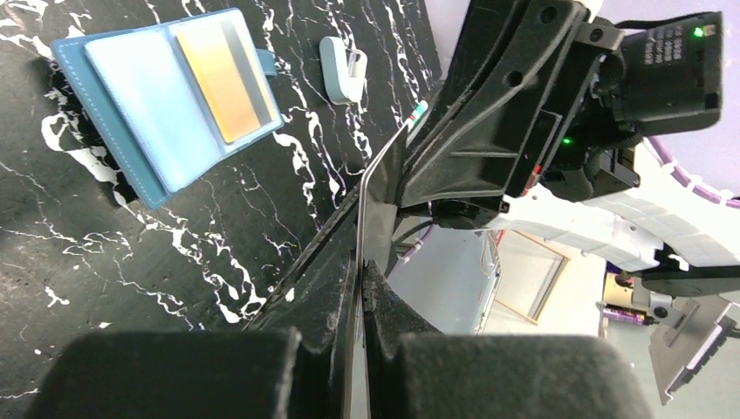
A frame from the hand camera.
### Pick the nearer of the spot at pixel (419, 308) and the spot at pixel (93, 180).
the spot at pixel (93, 180)

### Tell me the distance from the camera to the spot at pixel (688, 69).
209 mm

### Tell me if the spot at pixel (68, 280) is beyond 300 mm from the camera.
no

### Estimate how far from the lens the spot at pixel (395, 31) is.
519 mm

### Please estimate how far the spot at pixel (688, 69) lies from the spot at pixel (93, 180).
360 mm

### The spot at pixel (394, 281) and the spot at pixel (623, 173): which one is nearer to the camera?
the spot at pixel (623, 173)

